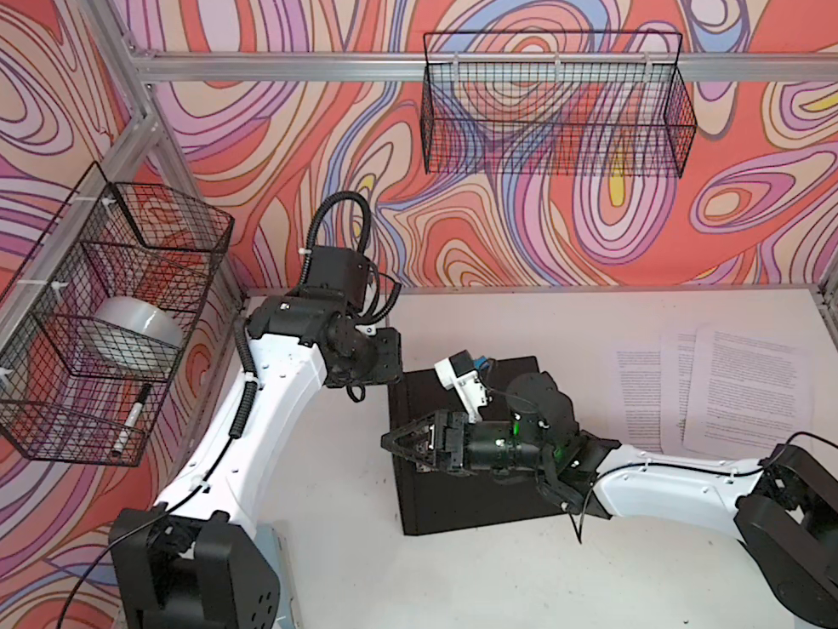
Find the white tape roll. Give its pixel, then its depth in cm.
(151, 318), 75.7 cm
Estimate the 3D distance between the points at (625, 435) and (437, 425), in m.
0.42
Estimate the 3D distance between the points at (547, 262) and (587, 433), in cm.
58.4
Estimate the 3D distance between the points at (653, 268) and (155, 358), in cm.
89.2
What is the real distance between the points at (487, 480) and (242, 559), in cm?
33.2
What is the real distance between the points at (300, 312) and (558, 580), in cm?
53.5
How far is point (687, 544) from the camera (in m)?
0.91
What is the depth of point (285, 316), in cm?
57.8
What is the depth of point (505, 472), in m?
0.73
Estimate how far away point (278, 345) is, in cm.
55.4
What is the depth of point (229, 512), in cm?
44.9
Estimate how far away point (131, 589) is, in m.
0.45
